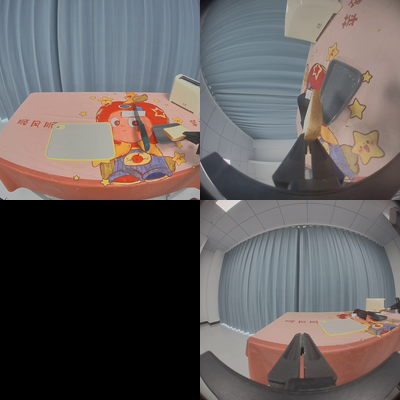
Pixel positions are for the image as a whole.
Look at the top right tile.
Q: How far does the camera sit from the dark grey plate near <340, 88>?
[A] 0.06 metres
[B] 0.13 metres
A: B
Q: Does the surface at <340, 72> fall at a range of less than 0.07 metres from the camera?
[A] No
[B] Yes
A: A
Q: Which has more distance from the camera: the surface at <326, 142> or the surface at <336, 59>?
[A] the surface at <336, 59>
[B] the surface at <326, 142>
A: B
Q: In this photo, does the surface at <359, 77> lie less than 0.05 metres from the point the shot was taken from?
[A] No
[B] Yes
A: A
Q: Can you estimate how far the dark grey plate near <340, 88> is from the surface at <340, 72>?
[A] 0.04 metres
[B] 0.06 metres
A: A
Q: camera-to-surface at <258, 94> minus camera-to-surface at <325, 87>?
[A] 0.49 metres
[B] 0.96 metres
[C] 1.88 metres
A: B
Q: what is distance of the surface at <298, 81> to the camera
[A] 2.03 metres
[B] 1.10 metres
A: B
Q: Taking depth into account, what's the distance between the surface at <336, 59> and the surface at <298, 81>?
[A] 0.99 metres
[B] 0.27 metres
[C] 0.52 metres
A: A
